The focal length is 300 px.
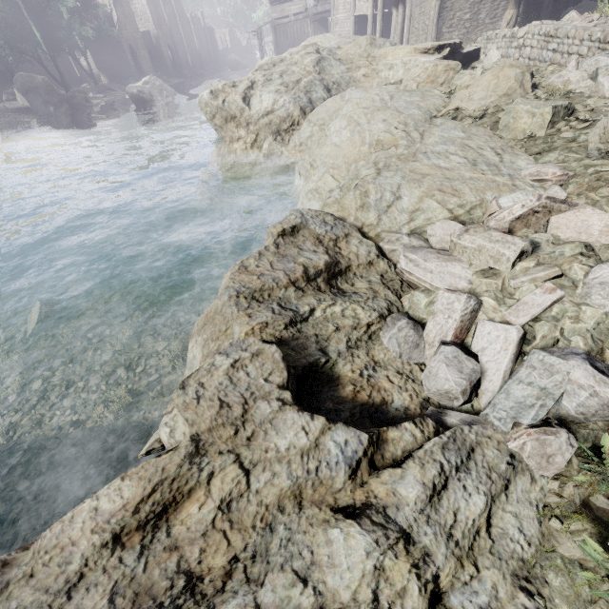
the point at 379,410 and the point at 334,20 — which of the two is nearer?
the point at 379,410

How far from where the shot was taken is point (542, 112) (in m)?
4.48

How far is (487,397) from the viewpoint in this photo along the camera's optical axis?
2531 mm

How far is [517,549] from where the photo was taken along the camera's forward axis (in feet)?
6.33

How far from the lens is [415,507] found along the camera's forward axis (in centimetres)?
187

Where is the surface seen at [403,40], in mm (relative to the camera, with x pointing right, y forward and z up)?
(7220, 22109, 19173)

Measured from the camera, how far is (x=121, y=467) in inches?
138

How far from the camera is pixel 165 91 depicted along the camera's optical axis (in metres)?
30.7

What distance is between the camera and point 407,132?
5.58 m

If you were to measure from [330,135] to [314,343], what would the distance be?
634 centimetres

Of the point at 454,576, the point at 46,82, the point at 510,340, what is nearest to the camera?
the point at 454,576

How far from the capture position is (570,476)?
6.89ft

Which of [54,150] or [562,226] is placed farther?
[54,150]

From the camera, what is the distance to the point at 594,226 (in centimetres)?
279

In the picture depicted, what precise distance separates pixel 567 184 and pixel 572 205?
1.03m

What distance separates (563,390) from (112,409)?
501 centimetres

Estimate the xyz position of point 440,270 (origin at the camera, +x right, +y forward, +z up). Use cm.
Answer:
(143, 322, 36)

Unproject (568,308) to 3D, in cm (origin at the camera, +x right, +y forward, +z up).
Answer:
(220, 253, -4)

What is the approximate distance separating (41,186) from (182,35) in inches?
2594

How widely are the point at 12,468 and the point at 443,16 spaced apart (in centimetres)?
2632

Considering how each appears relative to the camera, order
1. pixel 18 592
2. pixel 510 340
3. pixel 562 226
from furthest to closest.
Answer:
pixel 562 226
pixel 510 340
pixel 18 592

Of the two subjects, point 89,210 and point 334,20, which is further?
point 334,20

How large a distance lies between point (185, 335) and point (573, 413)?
501 centimetres
